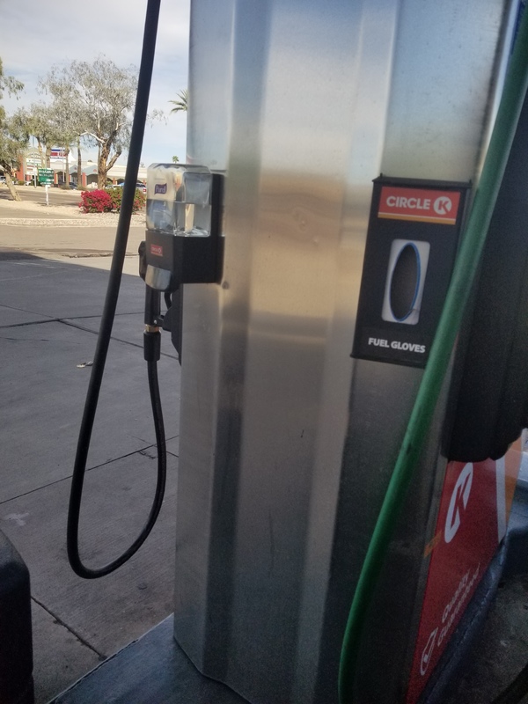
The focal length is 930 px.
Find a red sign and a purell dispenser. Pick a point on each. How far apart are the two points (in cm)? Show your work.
Red sign: pixel (419, 205), depth ≈ 161.1 cm
Purell dispenser: pixel (181, 226), depth ≈ 182.5 cm
Difference across the image ≈ 43.3 cm
Depth difference = 182.5 - 161.1 = 21.4 cm
Total distance = √(difference across the image² + depth difference²) = √(43.3² + 21.4²) = 48.3 cm
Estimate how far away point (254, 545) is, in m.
1.982
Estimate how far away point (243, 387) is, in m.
1.895
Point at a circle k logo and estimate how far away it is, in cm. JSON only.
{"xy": [458, 502], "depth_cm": 199.6}
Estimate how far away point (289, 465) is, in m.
1.873
